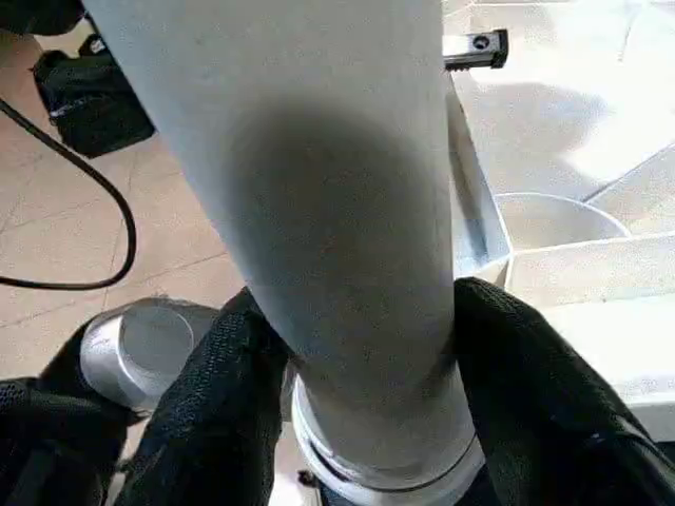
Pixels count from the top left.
Query: Estimate depth: pixel (219, 396).
Result: 6.9cm
Query: How much is the distance from pixel (206, 419) to pixel (219, 396)?
Result: 0.4cm
Query: In this photo, does pixel (206, 419) lie less than 4cm from the point the shot was taken from? Write 1 for yes and 0 for no.
Result: 0
